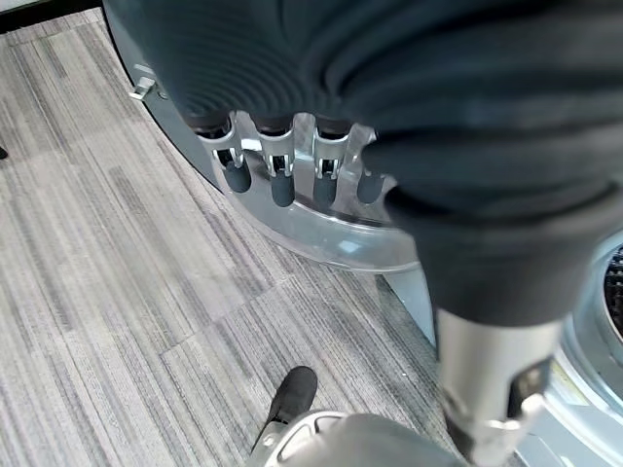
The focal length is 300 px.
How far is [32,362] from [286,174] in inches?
23.53

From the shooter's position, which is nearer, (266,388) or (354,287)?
(266,388)

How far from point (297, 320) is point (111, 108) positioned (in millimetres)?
655

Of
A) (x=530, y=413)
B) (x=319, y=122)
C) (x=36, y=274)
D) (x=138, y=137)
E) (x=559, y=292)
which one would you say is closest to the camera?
(x=559, y=292)

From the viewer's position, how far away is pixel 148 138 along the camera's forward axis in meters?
0.69

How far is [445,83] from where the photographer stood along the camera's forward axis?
4.4 centimetres

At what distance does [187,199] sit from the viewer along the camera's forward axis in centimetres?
65.3

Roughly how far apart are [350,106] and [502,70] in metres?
0.03

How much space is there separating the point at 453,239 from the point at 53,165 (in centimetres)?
84.0

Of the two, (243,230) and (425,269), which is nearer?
(425,269)

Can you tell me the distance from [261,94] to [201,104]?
0.061 feet

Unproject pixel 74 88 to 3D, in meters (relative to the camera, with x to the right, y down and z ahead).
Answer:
(-0.580, -0.385, 0.714)

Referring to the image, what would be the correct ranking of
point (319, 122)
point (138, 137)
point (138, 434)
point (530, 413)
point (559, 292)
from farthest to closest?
point (138, 137), point (138, 434), point (319, 122), point (530, 413), point (559, 292)

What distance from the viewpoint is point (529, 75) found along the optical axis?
0.128ft

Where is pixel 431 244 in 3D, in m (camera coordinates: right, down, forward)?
(0.026, -0.002, 0.070)

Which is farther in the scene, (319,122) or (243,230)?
(243,230)

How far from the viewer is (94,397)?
1.635 ft

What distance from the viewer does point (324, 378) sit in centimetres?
56.5

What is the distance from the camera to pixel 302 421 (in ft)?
0.62

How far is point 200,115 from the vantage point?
88 millimetres

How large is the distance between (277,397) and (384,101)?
0.55 meters

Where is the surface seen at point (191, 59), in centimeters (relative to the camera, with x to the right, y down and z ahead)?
(-2.6, -3.9, 6.1)

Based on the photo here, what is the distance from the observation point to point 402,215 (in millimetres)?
65
